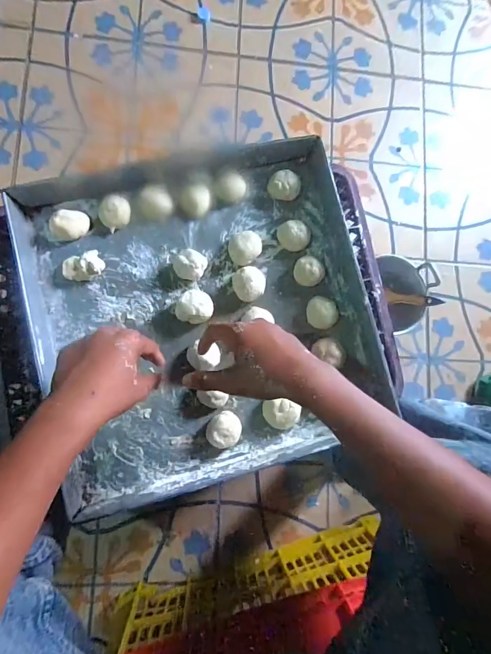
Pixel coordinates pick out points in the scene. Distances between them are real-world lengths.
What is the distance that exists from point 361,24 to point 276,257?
85.7 centimetres

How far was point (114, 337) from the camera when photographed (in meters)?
0.355

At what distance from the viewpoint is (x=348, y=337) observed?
562mm

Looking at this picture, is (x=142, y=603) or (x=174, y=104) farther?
(x=174, y=104)

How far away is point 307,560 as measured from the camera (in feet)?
2.362

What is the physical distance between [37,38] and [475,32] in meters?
1.187

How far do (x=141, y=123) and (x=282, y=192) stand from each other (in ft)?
1.676

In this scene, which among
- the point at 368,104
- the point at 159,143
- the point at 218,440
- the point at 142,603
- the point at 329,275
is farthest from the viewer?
the point at 368,104

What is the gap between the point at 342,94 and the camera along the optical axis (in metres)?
0.921

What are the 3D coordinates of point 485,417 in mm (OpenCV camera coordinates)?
(466, 176, 681)

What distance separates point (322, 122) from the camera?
90.4 cm

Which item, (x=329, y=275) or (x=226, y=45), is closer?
(x=329, y=275)

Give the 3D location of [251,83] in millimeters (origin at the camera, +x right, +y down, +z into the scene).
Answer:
(16, -626, 900)

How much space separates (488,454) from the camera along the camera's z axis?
368 mm

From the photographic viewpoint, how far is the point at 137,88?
2.796 feet

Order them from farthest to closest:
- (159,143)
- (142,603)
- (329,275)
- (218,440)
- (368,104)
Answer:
1. (368,104)
2. (159,143)
3. (142,603)
4. (329,275)
5. (218,440)

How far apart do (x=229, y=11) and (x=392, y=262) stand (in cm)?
77.4

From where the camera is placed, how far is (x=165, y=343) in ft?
1.730

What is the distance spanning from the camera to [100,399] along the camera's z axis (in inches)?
12.71

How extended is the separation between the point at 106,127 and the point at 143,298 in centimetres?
55.9

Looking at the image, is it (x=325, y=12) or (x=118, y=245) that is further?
(x=325, y=12)

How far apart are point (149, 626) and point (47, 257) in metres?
0.658

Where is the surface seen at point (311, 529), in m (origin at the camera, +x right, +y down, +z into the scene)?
(0.151, 0.466, 0.806)
